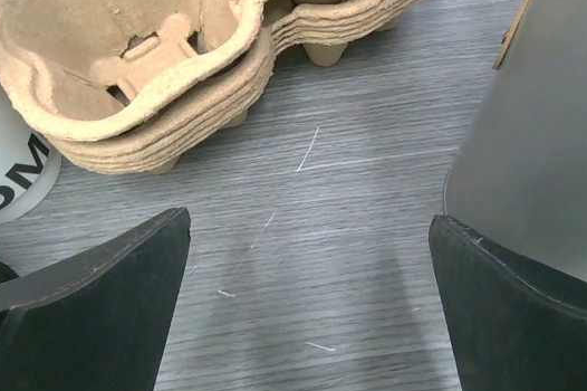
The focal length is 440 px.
Along the line the hand is pointing, how far ahead of the fingertips does the cup at pixel <7, 163> lie? -> ~4.3 cm
Should the hand be moved left or right to match up with the cup at pixel <7, 163>? -> left
